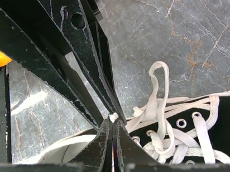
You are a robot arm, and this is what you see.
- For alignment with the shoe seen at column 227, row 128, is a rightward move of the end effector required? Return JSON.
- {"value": true}
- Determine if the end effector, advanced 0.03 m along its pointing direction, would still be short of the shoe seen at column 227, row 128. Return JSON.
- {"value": false}
